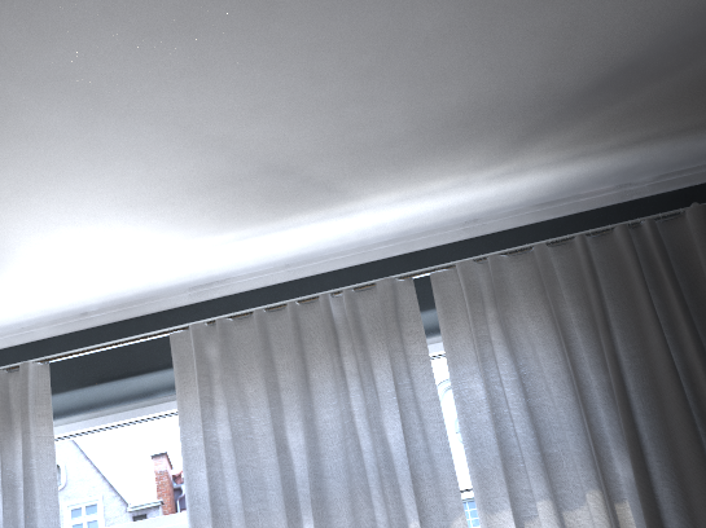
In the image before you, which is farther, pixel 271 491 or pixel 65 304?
pixel 65 304

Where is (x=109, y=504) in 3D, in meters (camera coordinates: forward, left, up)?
(4.06, 0.87, -0.86)

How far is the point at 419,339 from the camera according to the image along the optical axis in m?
3.68

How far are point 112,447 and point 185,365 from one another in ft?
1.91

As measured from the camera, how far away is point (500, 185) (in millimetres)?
3798

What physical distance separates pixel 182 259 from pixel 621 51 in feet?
5.14

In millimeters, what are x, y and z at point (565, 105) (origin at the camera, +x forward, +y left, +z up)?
(3425, -614, 462)

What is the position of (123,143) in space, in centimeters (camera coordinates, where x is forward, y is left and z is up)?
(318, 64, 34)

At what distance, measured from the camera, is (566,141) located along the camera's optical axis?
3615mm

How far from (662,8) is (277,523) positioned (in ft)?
6.05

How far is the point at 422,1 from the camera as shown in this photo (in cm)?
287

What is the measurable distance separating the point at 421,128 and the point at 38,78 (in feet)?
3.74

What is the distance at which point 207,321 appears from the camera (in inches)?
151

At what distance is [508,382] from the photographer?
3.58m

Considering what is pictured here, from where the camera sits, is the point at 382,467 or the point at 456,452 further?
the point at 456,452

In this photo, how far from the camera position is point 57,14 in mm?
2653

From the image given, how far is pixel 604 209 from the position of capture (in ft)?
12.9

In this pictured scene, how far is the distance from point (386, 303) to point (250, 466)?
673 mm

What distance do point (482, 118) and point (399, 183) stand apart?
15.2 inches

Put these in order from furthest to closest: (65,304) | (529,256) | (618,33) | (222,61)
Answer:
(65,304), (529,256), (618,33), (222,61)

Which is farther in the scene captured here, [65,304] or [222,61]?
[65,304]

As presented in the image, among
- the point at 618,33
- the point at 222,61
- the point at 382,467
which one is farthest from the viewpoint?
the point at 382,467

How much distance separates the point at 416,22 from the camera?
9.64ft
